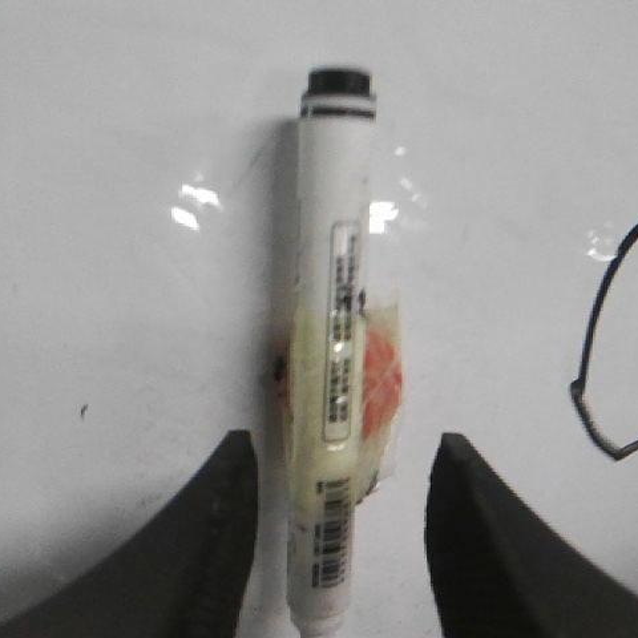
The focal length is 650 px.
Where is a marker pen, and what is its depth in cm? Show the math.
Location: (338, 103)
Edges: (290, 351), (363, 354)
Apparent span = sqrt((363 - 290)^2 + (354 - 351)^2) = 73 px
True span ≈ 1.5 cm
Distance = focal length * true span / apparent span = 650 * 1.5 / 73 = 13.4 cm
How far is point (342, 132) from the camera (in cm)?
12.7
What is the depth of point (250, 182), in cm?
14.3
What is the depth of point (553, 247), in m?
0.170
